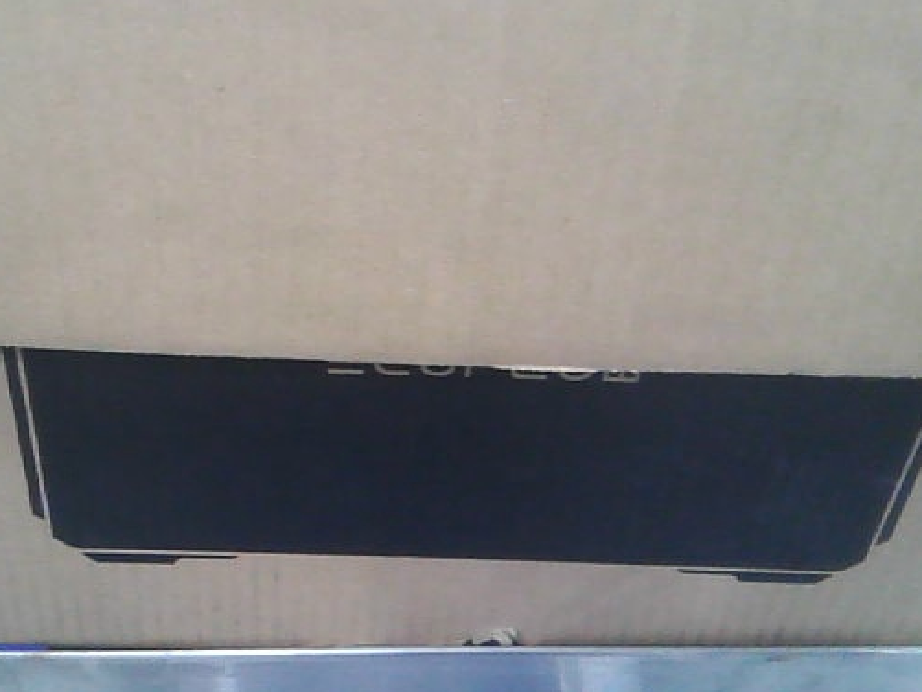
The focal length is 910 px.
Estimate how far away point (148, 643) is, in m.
0.294
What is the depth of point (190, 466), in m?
0.257
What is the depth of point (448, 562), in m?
0.276
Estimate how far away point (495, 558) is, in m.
0.275
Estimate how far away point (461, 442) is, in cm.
25.3
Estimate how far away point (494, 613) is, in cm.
28.6
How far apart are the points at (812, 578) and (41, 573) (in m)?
0.238
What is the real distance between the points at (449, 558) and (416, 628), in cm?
3.1
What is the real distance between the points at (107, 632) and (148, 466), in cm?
6.9
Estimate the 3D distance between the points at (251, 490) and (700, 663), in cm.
15.5
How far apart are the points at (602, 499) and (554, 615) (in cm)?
4.7
